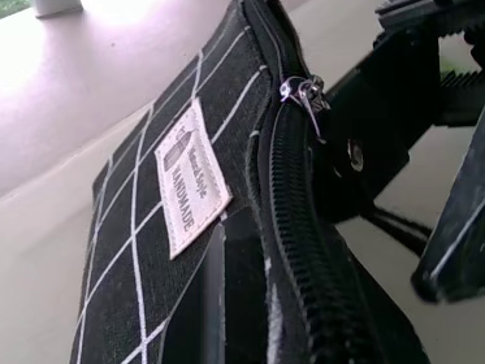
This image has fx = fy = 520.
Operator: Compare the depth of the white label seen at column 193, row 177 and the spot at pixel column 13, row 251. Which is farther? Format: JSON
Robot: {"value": "spot at pixel column 13, row 251"}
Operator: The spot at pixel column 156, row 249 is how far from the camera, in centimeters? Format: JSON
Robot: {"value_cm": 14}
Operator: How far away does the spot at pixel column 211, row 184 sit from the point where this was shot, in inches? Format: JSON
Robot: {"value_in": 5}
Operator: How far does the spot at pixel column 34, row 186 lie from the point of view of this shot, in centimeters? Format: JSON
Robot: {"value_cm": 29}
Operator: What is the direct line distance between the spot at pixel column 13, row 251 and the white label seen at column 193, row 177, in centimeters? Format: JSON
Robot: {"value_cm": 13}
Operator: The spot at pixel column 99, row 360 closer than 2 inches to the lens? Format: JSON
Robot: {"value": false}
